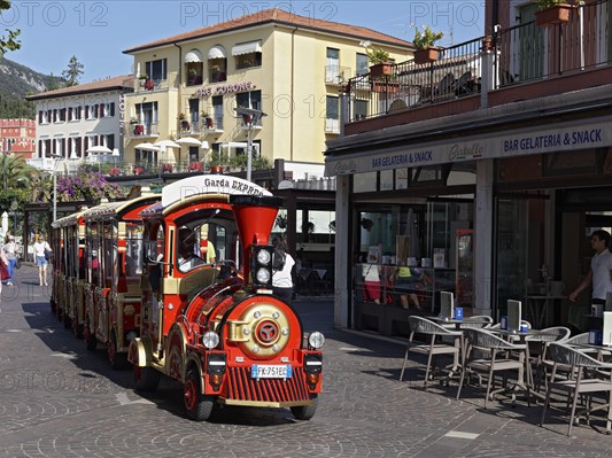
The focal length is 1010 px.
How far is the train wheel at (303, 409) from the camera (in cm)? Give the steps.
Edge pixels: (290, 411), (318, 399)
True size: about 31.5 cm
Size in the image = sqrt((318 - 290)^2 + (411 - 399)^2) = 30 px
Distance from the camera = focal length * true size / size in the image = 1010 * 31.5 / 30 = 1060.5 cm
